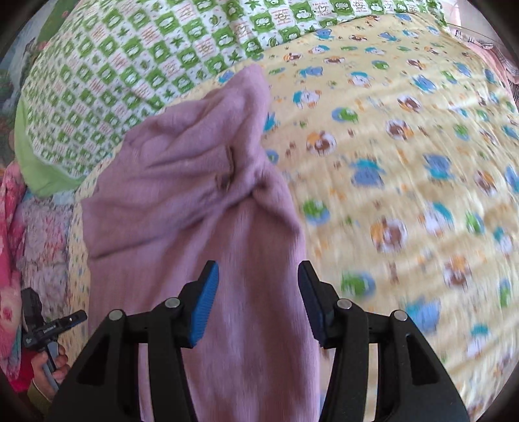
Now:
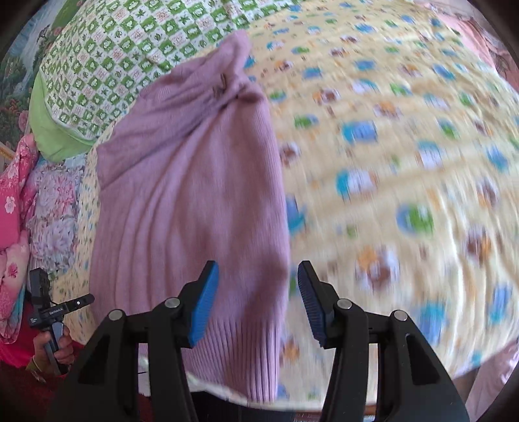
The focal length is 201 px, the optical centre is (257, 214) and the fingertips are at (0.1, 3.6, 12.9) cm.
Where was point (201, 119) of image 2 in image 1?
[203, 215]
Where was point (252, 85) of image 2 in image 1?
[275, 180]
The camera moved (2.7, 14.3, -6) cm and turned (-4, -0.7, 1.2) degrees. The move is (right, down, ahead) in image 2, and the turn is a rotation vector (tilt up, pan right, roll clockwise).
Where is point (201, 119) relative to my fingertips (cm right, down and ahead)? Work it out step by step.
In image 1: (203, 215)
Lens distortion: too large to triangulate
Depth ≈ 28.6 cm
Right of the camera ≈ -8.8 cm
Down from the camera ≈ -15.3 cm
From the fingertips = (right, down, depth) − fingertips = (-8.8, -15.3, 28.6) − (0.1, 3.6, 12.9) = (-8.9, -18.9, 15.7) cm
Would the fingertips close on that exact spot? no
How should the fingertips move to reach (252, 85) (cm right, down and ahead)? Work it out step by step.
In image 1: (275, 180)
Lens distortion: too large to triangulate
Depth ≈ 25.2 cm
Right of the camera ≈ -0.7 cm
Down from the camera ≈ -19.1 cm
From the fingertips = (right, down, depth) − fingertips = (-0.7, -19.1, 25.2) − (0.1, 3.6, 12.9) = (-0.8, -22.7, 12.3) cm
Would the fingertips close on that exact spot? no
